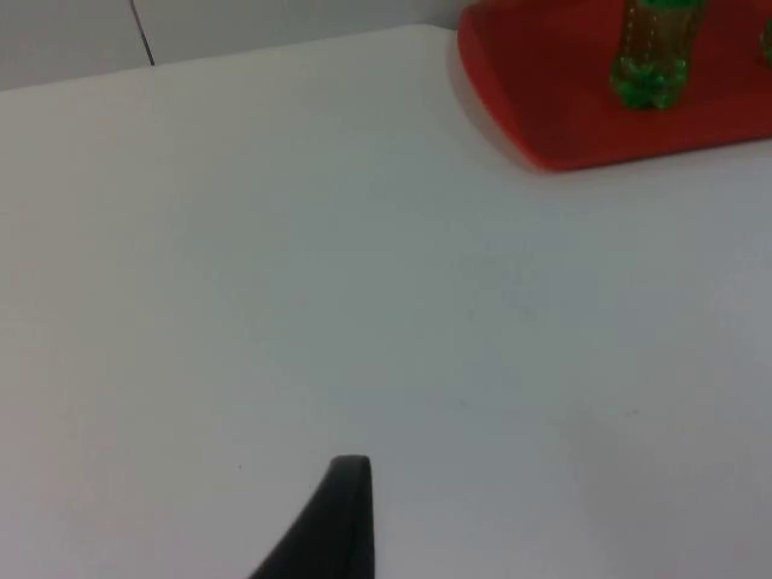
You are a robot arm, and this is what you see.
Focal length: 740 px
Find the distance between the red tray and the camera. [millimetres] 689 millimetres.
